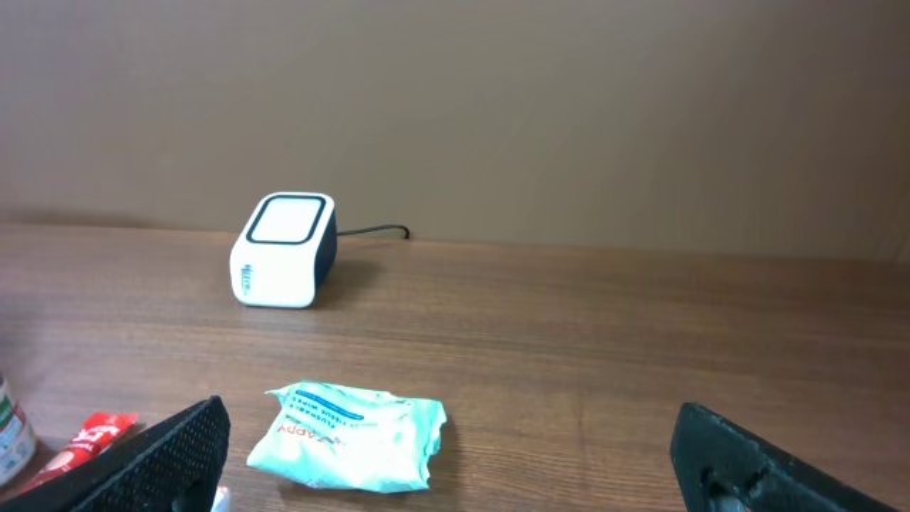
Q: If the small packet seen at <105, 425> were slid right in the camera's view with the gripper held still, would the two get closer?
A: yes
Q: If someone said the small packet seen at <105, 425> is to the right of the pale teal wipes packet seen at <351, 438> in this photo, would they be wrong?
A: yes
